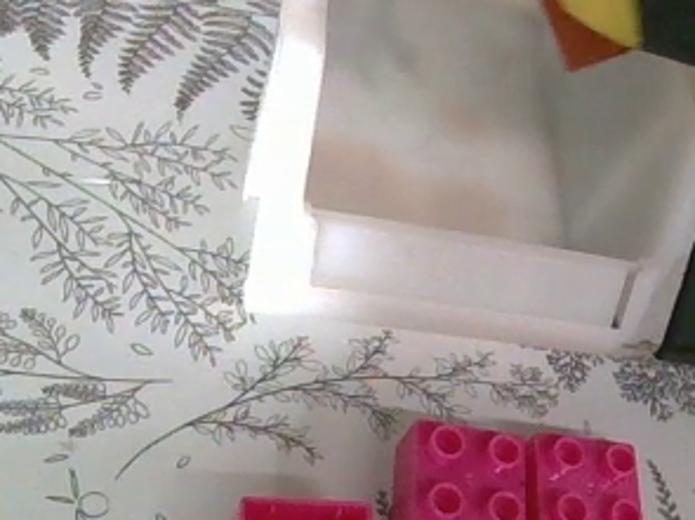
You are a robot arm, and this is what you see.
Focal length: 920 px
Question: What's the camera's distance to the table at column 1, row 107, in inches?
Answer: 11.3 in

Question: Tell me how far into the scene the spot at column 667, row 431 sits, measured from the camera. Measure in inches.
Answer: 11.1 in

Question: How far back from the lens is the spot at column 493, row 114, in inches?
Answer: 13.2 in

